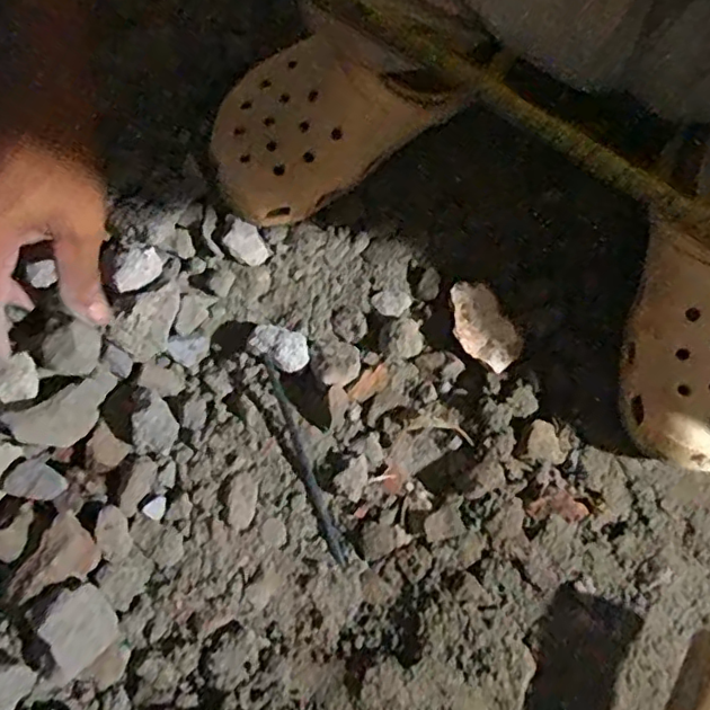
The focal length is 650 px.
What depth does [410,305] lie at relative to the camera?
450 millimetres

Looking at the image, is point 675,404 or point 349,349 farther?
point 349,349

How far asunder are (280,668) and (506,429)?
199 mm

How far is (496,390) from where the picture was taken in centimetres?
42.9

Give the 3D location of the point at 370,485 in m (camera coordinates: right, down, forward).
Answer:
(0.010, 0.083, 0.414)

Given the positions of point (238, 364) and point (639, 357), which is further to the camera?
point (238, 364)

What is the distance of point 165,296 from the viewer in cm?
43.2

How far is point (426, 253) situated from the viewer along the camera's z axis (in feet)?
1.526

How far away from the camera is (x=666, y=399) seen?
0.382 m

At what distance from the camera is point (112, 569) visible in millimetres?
394

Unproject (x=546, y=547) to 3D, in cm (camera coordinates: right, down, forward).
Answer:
(11.7, 11.8, 39.8)

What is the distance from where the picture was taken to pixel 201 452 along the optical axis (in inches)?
16.42

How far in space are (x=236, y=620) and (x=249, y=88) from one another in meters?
0.354

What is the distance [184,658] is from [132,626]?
0.126ft

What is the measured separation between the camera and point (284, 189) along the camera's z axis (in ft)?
1.454

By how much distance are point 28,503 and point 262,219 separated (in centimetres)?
23.2

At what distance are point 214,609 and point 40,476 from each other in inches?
5.28

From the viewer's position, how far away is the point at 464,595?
1.287 ft

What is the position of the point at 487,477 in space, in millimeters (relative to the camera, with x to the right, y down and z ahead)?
(83, 76, 406)

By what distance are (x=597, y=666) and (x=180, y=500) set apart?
0.270m

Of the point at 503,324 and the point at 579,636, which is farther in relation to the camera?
the point at 503,324
